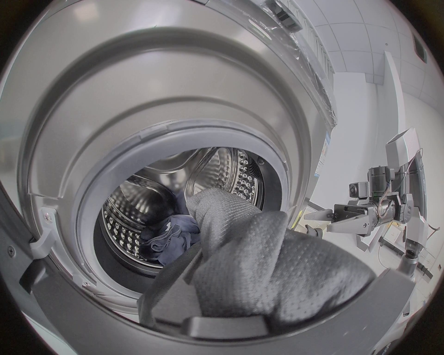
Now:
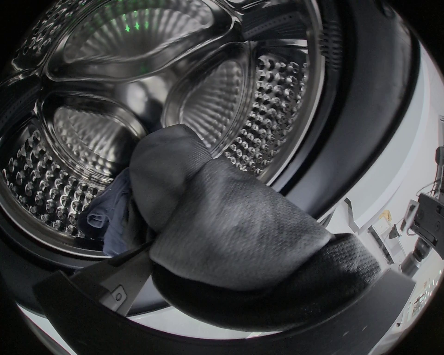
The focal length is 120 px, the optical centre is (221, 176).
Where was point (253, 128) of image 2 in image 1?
[240, 189]
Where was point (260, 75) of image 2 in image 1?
[240, 155]
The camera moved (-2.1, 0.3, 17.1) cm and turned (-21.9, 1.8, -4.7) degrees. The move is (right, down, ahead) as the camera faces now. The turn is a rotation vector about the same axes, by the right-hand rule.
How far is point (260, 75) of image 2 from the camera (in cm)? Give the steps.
Same point in image 1: (240, 155)
Lens distortion: too large to triangulate
Depth by eye ≈ 22.9 cm
